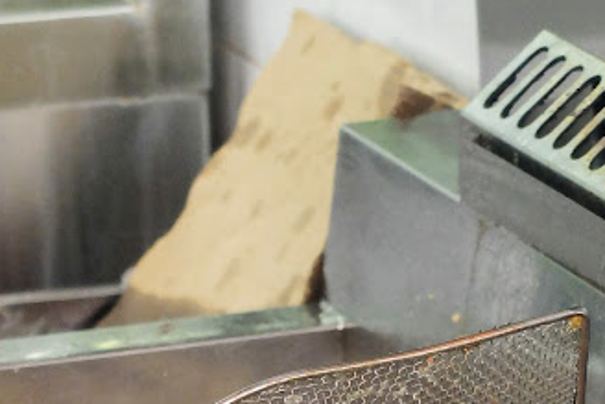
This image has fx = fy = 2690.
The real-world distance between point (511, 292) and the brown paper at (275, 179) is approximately 0.54 m.
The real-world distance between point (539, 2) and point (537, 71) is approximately 0.12 m.
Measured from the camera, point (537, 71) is 1.77 m away.
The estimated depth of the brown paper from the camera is 2.31 m.
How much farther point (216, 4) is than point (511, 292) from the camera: 0.88 m.
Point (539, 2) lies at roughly 1.87 m from the camera.
